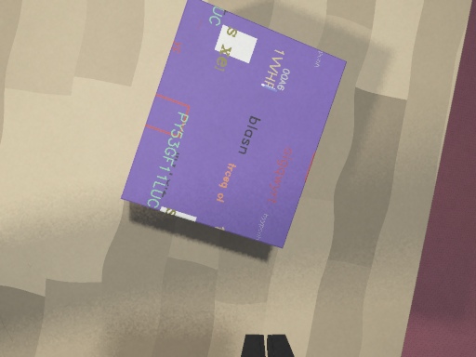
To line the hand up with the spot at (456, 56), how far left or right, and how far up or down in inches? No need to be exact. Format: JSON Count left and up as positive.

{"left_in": -8, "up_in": 1}

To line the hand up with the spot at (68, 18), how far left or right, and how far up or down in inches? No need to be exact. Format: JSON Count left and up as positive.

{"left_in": 5, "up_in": 2}

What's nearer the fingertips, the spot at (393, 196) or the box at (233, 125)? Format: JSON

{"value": "box"}

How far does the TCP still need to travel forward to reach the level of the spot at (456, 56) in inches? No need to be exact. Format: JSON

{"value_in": 12}

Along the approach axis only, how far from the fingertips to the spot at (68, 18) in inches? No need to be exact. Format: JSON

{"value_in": 10}

